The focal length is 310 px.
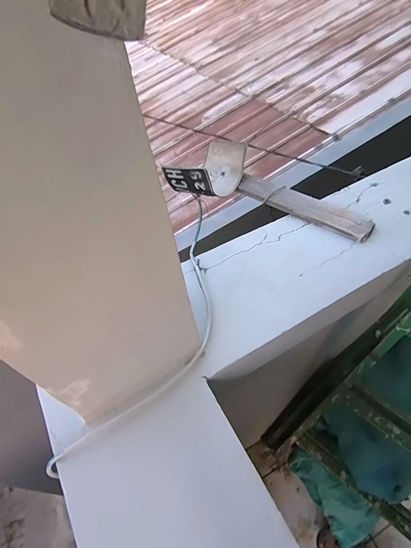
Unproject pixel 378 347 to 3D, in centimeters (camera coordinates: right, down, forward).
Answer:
(35.9, 15.3, 64.4)

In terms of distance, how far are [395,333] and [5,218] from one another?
66.8 centimetres

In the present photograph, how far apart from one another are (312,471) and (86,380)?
939mm

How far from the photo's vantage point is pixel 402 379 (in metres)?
0.938

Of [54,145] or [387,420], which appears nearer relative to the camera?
[54,145]

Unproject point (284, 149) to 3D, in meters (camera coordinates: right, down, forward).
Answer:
(0.586, -0.915, 2.286)

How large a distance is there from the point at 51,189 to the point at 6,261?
0.065 meters

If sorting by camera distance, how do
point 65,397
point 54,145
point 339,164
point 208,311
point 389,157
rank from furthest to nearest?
point 339,164
point 389,157
point 208,311
point 65,397
point 54,145

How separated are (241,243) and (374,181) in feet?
1.165

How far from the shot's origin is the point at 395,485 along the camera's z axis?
0.822 metres

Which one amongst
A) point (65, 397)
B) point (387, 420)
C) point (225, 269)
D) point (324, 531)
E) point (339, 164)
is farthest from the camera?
point (339, 164)

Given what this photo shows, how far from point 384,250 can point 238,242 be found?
0.273 m

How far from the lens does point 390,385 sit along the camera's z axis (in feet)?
3.102

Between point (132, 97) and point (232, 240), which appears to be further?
point (232, 240)

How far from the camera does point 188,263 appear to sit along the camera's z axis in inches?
23.32

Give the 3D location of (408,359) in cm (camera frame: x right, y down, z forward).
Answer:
(61.1, 25.7, 93.1)

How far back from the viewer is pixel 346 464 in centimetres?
85.1

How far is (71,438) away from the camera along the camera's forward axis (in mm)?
422

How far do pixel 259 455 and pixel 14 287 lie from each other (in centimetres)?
126.5

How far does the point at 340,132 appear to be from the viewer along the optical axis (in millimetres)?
2392

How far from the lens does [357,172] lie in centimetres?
129.4

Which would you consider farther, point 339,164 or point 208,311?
point 339,164

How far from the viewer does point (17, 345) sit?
0.288m
